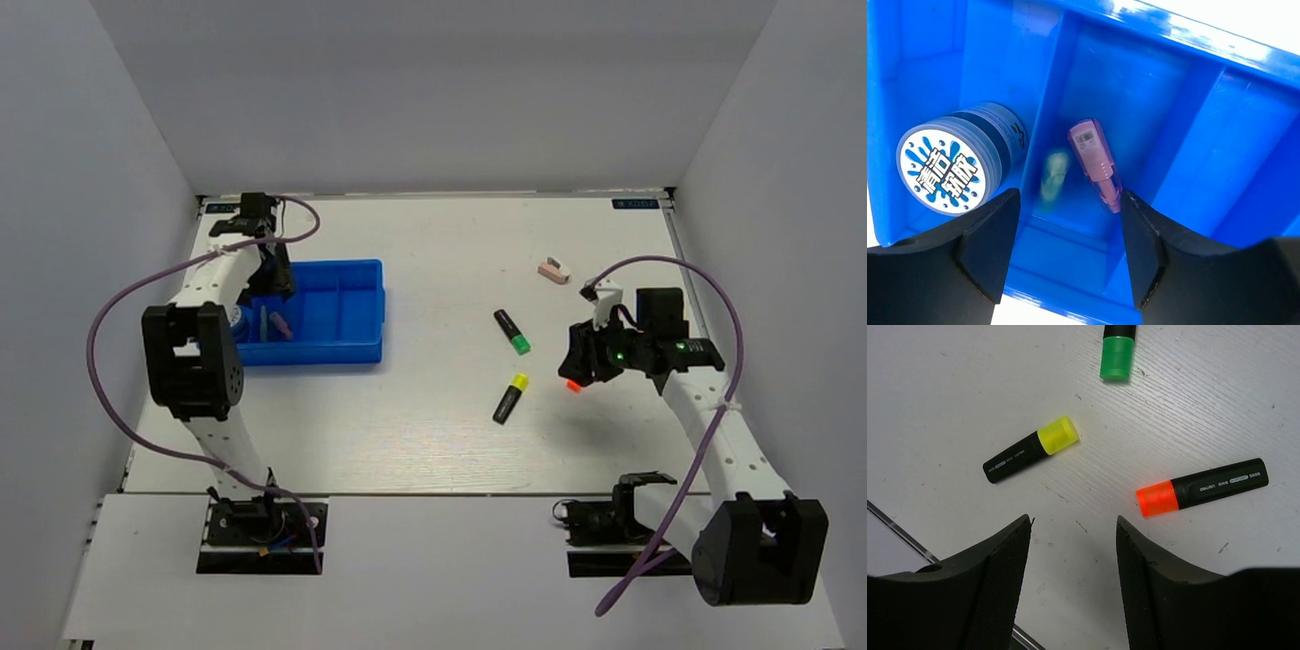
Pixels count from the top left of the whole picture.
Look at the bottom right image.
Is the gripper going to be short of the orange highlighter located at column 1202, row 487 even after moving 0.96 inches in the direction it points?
Yes.
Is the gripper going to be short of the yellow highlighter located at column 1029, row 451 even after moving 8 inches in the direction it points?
No.
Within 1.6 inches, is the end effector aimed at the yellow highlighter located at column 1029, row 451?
No.
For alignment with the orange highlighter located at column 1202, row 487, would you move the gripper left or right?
Right.
